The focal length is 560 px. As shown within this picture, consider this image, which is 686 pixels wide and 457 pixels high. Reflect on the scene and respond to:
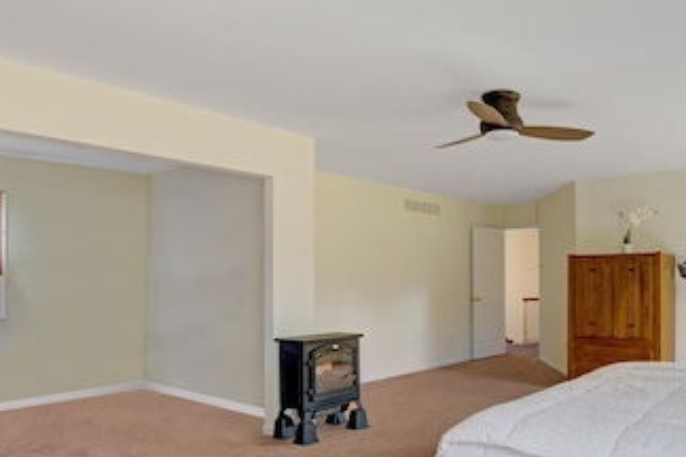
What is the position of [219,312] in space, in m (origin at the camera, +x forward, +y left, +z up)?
(5.63, 1.09, -0.82)

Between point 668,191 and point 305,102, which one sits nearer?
point 305,102

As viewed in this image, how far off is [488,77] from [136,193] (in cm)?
480

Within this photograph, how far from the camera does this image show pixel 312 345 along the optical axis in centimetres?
430

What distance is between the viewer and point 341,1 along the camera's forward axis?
2408 millimetres

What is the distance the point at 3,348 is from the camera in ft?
19.4

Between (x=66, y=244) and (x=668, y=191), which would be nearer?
(x=668, y=191)

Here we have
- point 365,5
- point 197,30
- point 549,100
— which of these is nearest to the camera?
point 365,5

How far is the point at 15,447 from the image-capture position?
15.1ft

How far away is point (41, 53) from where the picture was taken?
3.34 metres

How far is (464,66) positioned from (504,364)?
204 inches

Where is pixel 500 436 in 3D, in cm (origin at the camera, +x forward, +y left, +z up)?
(190, -58, -77)

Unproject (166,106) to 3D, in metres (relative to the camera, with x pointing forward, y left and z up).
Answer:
(4.06, 1.06, 0.75)

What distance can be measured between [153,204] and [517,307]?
6199mm

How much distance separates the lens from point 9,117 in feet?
11.5

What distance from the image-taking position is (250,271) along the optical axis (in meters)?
5.29

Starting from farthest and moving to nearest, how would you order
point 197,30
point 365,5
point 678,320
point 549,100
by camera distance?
point 678,320 > point 549,100 > point 197,30 > point 365,5

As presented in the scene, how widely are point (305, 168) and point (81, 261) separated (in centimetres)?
292

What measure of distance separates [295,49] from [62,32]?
40.4 inches

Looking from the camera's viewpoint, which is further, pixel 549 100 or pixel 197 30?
pixel 549 100

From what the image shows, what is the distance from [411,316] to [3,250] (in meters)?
4.08

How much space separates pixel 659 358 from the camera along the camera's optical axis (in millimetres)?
4481

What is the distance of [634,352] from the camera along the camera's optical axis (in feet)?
15.2
